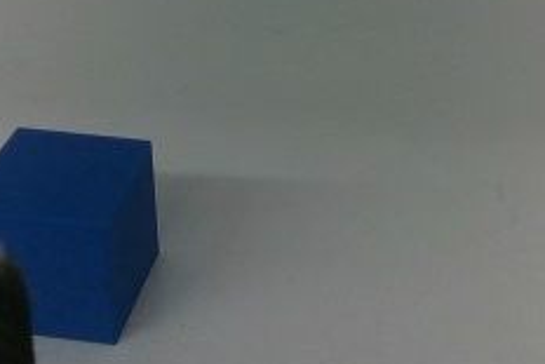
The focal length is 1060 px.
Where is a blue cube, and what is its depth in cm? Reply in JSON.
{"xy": [59, 233], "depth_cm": 33.8}
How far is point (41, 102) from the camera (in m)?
0.499
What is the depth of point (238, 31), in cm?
56.9
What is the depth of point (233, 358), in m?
0.351
